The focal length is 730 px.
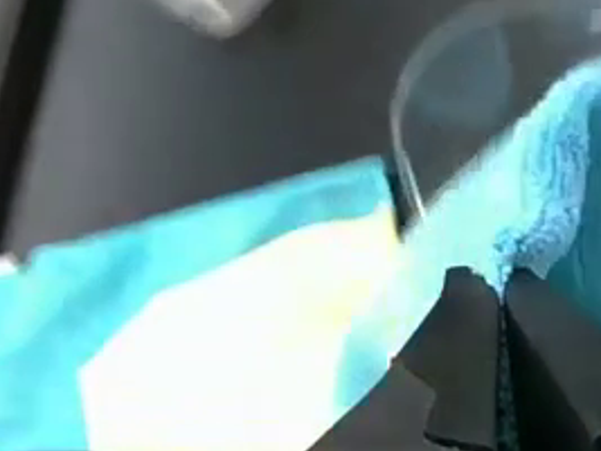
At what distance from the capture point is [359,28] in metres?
0.322

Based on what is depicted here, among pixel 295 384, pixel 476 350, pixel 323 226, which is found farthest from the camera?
pixel 323 226

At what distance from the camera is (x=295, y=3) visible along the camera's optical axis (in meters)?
0.345

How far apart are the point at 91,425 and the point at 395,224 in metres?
0.141

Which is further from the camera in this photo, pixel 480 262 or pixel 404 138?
pixel 404 138

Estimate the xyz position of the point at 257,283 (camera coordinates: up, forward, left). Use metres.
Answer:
(-0.022, 0.295, 0.015)

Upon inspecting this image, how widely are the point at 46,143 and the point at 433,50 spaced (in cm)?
22.0

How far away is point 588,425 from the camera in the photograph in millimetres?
61

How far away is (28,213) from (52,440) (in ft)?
0.394

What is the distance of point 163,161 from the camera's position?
36.5 cm

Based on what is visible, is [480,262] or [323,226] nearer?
[480,262]

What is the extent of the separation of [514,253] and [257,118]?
9.91 inches

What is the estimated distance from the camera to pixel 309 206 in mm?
306

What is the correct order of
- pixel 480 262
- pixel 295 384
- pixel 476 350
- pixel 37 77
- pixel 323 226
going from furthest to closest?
pixel 37 77 > pixel 323 226 > pixel 295 384 > pixel 480 262 > pixel 476 350

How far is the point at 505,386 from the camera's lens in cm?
8.5

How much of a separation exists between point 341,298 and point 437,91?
0.094 meters

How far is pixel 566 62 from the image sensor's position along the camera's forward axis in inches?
10.55

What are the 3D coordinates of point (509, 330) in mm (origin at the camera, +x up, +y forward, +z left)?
(-12, 84, -25)

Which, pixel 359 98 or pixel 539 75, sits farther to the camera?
pixel 359 98

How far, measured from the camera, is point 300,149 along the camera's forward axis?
32.5cm

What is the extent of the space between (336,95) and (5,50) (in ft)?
0.691

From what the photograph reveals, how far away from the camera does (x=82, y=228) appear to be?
382mm

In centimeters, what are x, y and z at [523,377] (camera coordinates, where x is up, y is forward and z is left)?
(-1.8, 8.2, -2.6)
